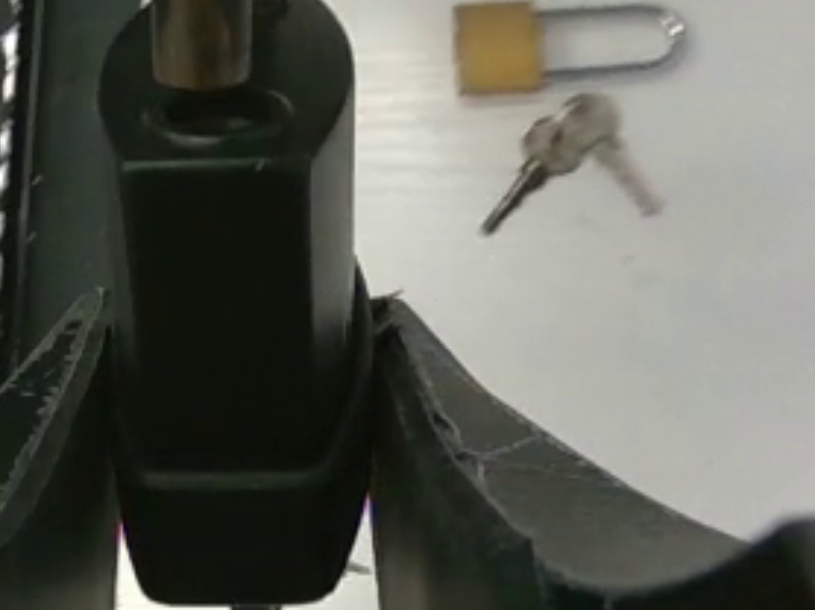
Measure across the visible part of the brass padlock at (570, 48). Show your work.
Physical size ≈ 7.3 cm
Endpoints: (455, 48), (681, 48)
Apparent size = 681 − 455 = 226 px
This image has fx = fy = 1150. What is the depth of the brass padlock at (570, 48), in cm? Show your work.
Distance = focal length × physical size ÷ apparent size = 1150 × 7.3 ÷ 226 = 37.1 cm
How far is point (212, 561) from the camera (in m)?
0.12
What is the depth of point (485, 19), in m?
0.37
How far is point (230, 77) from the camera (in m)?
0.10
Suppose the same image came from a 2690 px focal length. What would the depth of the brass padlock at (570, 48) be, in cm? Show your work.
Distance = focal length × physical size ÷ apparent size = 2690 × 7.3 ÷ 226 = 86.9 cm
